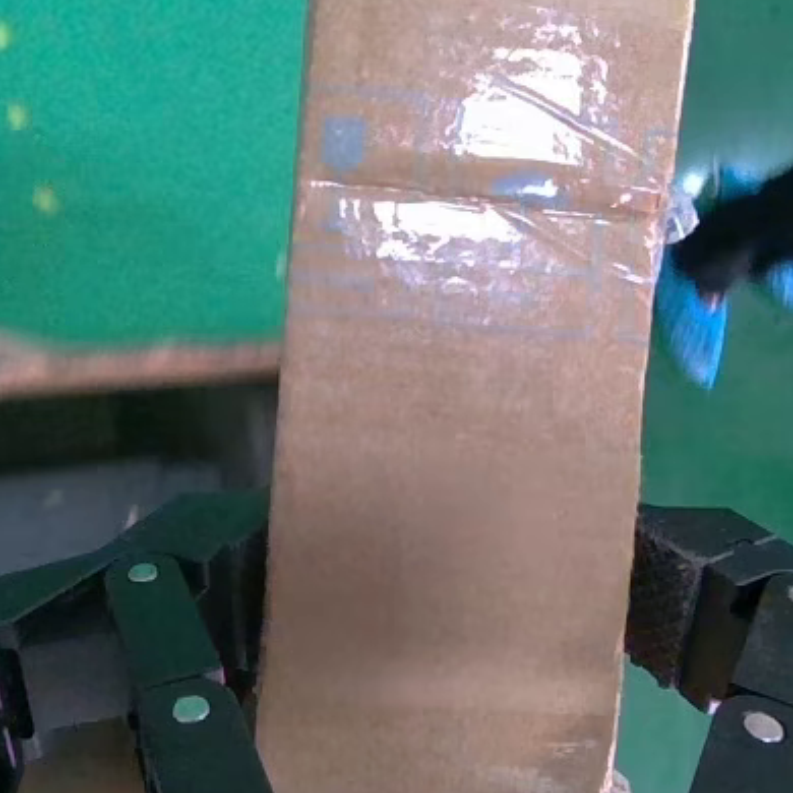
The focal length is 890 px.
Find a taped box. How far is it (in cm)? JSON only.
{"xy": [468, 385], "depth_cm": 12.2}
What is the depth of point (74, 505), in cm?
55.4
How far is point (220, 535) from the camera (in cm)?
12.4
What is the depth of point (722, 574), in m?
0.12
